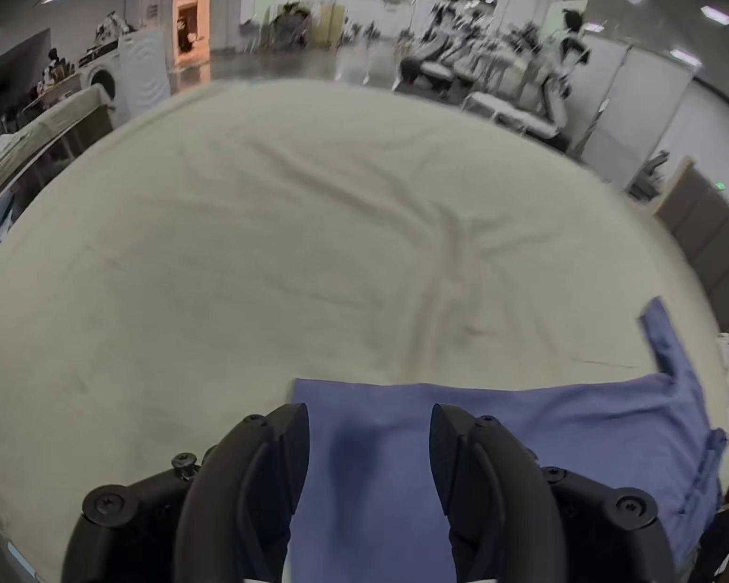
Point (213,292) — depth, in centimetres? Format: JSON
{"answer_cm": 18.7}
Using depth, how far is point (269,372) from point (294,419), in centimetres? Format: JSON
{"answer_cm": 7.5}
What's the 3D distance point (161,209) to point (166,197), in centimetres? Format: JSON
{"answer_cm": 2.4}
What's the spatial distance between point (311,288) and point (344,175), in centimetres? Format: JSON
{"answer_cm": 17.2}
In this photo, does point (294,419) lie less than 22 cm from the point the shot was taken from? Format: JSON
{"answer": true}
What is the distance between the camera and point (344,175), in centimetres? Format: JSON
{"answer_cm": 30.4}
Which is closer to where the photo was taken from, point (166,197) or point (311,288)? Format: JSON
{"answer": "point (311,288)"}
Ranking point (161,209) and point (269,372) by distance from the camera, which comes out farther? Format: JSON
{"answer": "point (161,209)"}
